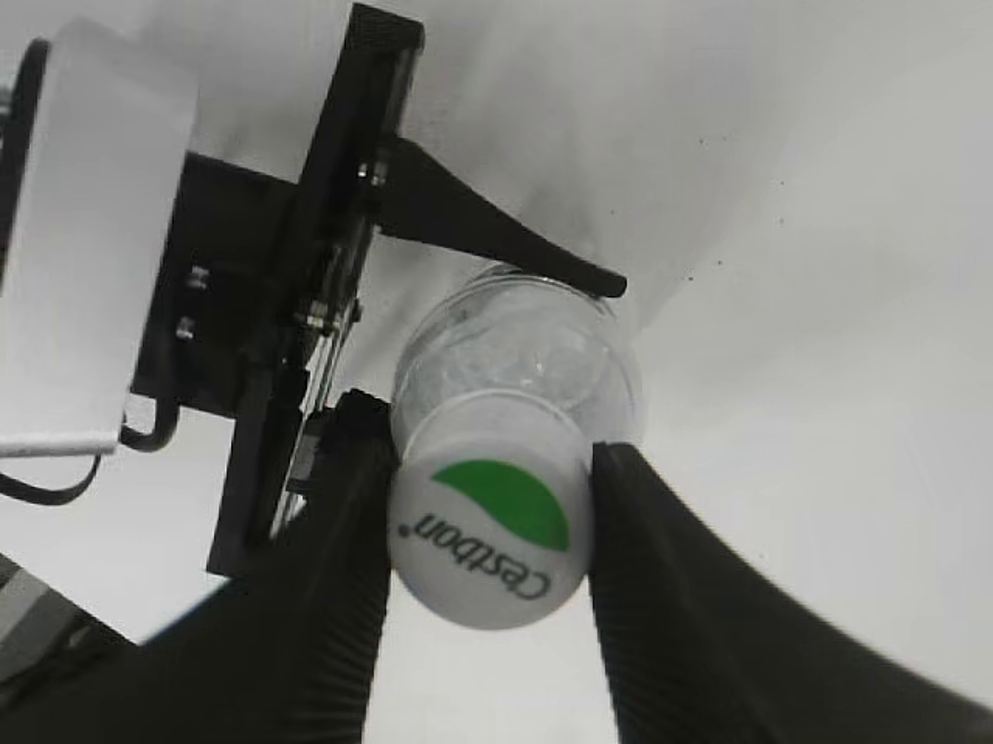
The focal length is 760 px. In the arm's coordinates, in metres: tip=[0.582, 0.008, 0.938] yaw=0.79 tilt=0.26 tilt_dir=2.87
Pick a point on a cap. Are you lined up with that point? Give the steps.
Cap: at (491, 529)
Spot straight below the gripper: (492, 502)
Gap right in the picture ≈ 0.001 m
Gap up in the picture ≈ 0.002 m
Picture right, in the arm's axes = (cos(yaw), sin(yaw)) = (cos(0.79), sin(0.79)) = (0.704, 0.710)
Picture up, in the arm's axes = (-sin(yaw), cos(yaw)) = (-0.710, 0.704)
Move = gap right × picture right + gap up × picture up = 0.001 × (0.704, 0.710) + 0.002 × (-0.710, 0.704) = (-0.001, 0.002) m
New position = tip + move = (0.582, 0.008) + (-0.001, 0.002) = (0.581, 0.010) m
Distance to move = √((-0.001)² + 0.002²) = 0.002 m
Lined up (within 0.02 m)? 0.002 < 0.02, so yes
